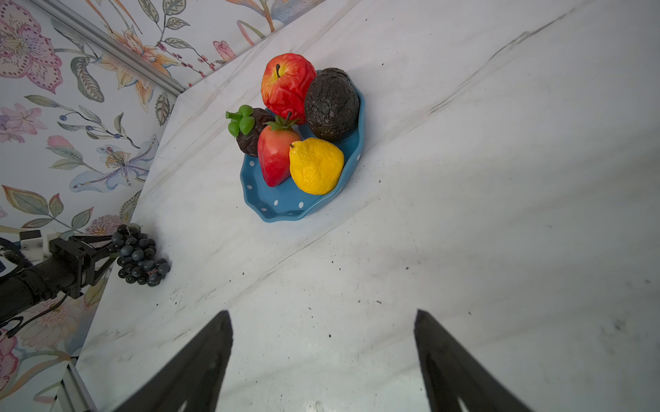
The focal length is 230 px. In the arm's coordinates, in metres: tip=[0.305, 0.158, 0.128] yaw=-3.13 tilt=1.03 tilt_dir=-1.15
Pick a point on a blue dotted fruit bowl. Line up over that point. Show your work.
Blue dotted fruit bowl: at (283, 202)
Where the gripper would land: (406, 323)
Error right in the picture ≈ -0.132 m
Error up in the picture ≈ 0.126 m
Picture right, in the arm's axes = (cos(yaw), sin(yaw)) = (cos(-3.13), sin(-3.13)) = (-1.000, -0.012)
Picture up, in the arm's axes = (-sin(yaw), cos(yaw)) = (0.012, -1.000)
Move = error right · picture right + error up · picture up = -0.132 · (-1.000, -0.012) + 0.126 · (0.012, -1.000) = (0.134, -0.124) m
Goal = tip + move = (0.305, 0.158) + (0.134, -0.124) = (0.439, 0.034) m
Distance to move = √(0.134² + (-0.124)²) = 0.183 m
Lined up before the move (within 0.02 m)? 0.183 ≥ 0.02, so no
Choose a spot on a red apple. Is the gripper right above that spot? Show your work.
Red apple: at (289, 73)
Where the gripper would land: (406, 323)
Error right in the picture ≈ -0.072 m
Error up in the picture ≈ 0.235 m
Picture right, in the arm's axes = (cos(yaw), sin(yaw)) = (cos(-3.13), sin(-3.13)) = (-1.000, -0.012)
Picture up, in the arm's axes = (-sin(yaw), cos(yaw)) = (0.012, -1.000)
Move = error right · picture right + error up · picture up = -0.072 · (-1.000, -0.012) + 0.235 · (0.012, -1.000) = (0.075, -0.234) m
Goal = tip + move = (0.305, 0.158) + (0.075, -0.234) = (0.380, -0.076) m
Distance to move = √(0.075² + (-0.234)²) = 0.246 m
Lined up (within 0.02 m)? 0.246 ≥ 0.02, so no
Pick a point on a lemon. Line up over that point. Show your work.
Lemon: at (315, 156)
Where the gripper would land: (406, 323)
Error right in the picture ≈ -0.050 m
Error up in the picture ≈ 0.134 m
Picture right, in the arm's axes = (cos(yaw), sin(yaw)) = (cos(-3.13), sin(-3.13)) = (-1.000, -0.012)
Picture up, in the arm's axes = (-sin(yaw), cos(yaw)) = (0.012, -1.000)
Move = error right · picture right + error up · picture up = -0.050 · (-1.000, -0.012) + 0.134 · (0.012, -1.000) = (0.052, -0.133) m
Goal = tip + move = (0.305, 0.158) + (0.052, -0.133) = (0.357, 0.025) m
Distance to move = √(0.052² + (-0.133)²) = 0.143 m
Lined up before the move (within 0.02 m)? 0.143 ≥ 0.02, so no
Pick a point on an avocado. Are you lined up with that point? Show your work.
Avocado: at (331, 99)
Where the gripper would land: (406, 323)
Error right in the picture ≈ -0.025 m
Error up in the picture ≈ 0.179 m
Picture right, in the arm's axes = (cos(yaw), sin(yaw)) = (cos(-3.13), sin(-3.13)) = (-1.000, -0.012)
Picture up, in the arm's axes = (-sin(yaw), cos(yaw)) = (0.012, -1.000)
Move = error right · picture right + error up · picture up = -0.025 · (-1.000, -0.012) + 0.179 · (0.012, -1.000) = (0.027, -0.179) m
Goal = tip + move = (0.305, 0.158) + (0.027, -0.179) = (0.332, -0.021) m
Distance to move = √(0.027² + (-0.179)²) = 0.181 m
Lined up (within 0.02 m)? 0.181 ≥ 0.02, so no
